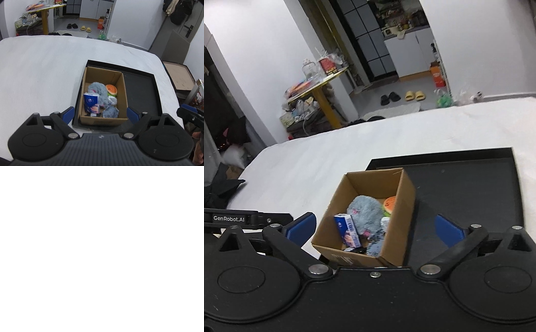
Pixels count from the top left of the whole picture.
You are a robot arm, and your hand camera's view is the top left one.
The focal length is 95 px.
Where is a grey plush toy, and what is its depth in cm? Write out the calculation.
Pixel: (97, 91)
Edge pixels: (91, 83), (107, 101)
Span in the image = √((107 - 91)² + (101 - 83)²) = 24 px
Real span ≈ 8.9 cm
Depth = focal length × real span / span in the image = 95 × 8.9 / 24 = 35.2 cm
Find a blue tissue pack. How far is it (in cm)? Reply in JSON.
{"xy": [91, 102], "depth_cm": 30.4}
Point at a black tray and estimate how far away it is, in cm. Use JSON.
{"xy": [140, 92], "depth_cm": 45.5}
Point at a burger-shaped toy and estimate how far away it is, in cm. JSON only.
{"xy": [111, 89], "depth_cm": 37.8}
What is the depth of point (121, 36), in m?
1.48
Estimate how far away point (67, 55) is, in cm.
53.0
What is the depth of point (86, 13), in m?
2.02
